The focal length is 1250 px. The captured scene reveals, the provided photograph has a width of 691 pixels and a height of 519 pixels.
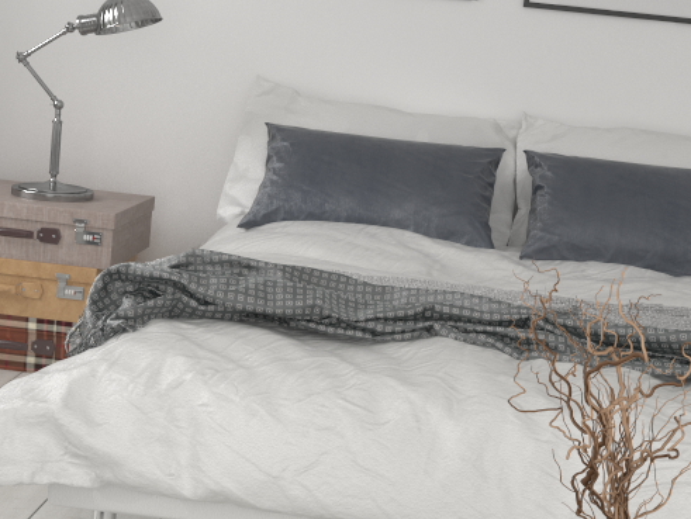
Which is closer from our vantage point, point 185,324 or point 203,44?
point 185,324

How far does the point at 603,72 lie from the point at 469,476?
8.19 feet

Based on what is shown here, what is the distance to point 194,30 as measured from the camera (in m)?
4.59

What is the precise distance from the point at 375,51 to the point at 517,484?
2.52m

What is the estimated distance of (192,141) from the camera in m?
4.66

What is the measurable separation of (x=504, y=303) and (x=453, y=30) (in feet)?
6.23

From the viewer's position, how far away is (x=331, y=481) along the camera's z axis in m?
2.33

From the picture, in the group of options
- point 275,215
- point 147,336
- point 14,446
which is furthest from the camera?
point 275,215

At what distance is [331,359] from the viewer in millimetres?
2572

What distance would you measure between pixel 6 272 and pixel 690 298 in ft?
7.02

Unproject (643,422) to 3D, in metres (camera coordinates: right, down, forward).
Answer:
(0.57, 0.31, 2.39)

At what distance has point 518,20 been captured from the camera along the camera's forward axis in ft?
14.7

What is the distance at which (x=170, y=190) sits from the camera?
4690mm

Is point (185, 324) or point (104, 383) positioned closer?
point (104, 383)

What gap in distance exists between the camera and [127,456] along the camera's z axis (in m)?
2.36

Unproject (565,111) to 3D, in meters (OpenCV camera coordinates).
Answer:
(0.80, -0.54, 4.50)

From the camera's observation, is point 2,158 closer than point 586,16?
No

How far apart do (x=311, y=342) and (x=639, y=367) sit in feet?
2.35

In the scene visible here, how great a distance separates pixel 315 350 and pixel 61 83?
7.82ft

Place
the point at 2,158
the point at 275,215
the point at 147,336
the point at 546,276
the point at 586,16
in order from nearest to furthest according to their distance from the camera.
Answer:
the point at 147,336, the point at 546,276, the point at 275,215, the point at 586,16, the point at 2,158

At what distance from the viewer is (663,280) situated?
3634 mm

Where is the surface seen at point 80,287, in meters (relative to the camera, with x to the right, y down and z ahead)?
(-0.85, 0.09, 4.04)

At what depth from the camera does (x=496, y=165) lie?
164 inches
